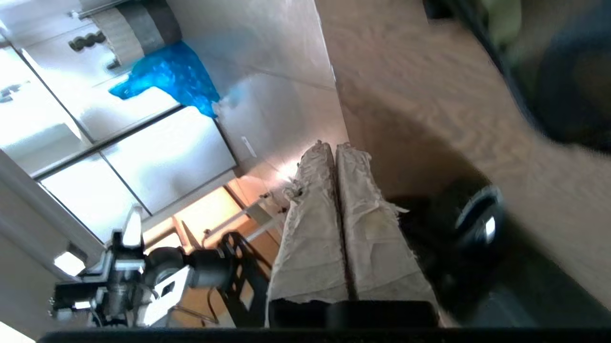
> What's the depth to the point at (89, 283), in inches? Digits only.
21.5
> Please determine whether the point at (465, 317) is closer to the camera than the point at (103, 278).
Yes.
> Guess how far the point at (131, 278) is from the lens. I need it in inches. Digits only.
22.3
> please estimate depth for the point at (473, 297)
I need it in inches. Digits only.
14.7
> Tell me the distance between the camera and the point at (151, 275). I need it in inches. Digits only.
22.6
